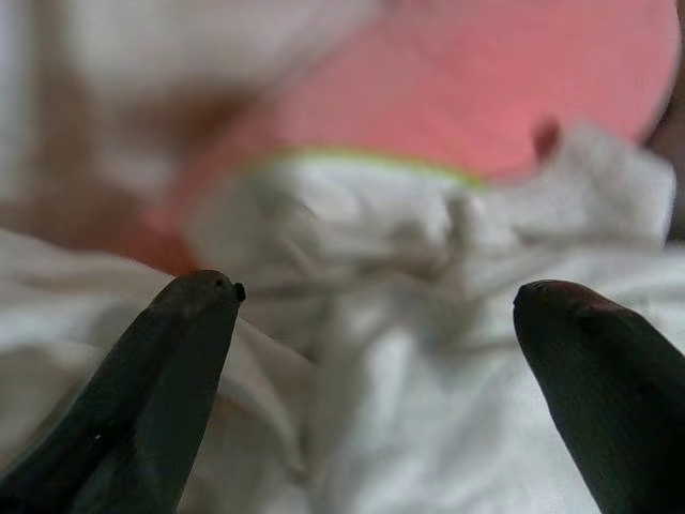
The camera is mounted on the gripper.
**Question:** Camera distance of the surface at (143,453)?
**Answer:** ~6.3 cm

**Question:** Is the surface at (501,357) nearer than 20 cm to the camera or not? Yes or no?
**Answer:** yes

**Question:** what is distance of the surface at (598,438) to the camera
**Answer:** ~7.4 cm

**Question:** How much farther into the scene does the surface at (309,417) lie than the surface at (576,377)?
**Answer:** ~4.0 cm

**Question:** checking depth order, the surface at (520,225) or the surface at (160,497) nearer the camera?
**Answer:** the surface at (160,497)

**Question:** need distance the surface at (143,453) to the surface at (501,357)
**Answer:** ~9.7 cm

